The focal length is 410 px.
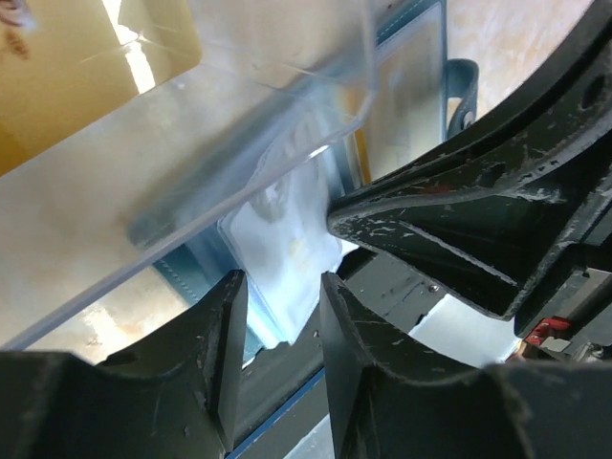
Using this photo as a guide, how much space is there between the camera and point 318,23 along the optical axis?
141 mm

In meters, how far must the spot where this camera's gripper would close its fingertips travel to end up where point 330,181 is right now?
0.048

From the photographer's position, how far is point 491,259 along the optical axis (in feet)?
0.496

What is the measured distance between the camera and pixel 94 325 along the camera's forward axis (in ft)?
0.435

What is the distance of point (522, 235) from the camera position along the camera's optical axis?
0.146m

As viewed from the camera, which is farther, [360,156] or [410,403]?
[360,156]

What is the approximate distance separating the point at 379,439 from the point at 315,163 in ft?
0.377

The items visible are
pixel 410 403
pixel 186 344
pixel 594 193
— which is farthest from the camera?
pixel 594 193

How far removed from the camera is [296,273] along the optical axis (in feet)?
0.581

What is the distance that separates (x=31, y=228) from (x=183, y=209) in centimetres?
4.5

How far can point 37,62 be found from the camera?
78 mm

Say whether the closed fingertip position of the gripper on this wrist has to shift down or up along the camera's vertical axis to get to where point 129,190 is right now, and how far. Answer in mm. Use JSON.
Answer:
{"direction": "up", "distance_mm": 31}

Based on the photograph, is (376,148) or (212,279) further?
(376,148)

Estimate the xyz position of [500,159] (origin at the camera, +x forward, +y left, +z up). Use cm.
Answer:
(12.6, -5.8, 2.1)

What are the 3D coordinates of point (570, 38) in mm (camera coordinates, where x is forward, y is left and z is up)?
(121, -75, 54)

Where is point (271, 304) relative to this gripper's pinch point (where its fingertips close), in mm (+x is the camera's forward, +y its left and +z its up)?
(21, 5, -12)

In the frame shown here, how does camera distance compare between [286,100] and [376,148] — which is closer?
[286,100]

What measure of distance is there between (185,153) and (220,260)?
0.040m

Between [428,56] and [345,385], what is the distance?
6.03 inches

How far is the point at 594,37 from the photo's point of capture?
0.357ft

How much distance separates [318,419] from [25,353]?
0.287 metres

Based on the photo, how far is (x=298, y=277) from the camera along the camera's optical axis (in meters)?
0.179

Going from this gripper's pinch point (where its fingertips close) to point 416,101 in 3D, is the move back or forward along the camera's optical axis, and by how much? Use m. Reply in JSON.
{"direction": "forward", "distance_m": 0.040}

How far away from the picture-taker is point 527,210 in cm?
13.7

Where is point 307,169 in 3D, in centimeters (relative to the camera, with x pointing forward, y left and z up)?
(15.8, 0.0, 2.3)

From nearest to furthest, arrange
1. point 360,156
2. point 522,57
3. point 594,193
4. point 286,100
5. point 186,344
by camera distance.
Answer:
1. point 186,344
2. point 594,193
3. point 286,100
4. point 360,156
5. point 522,57
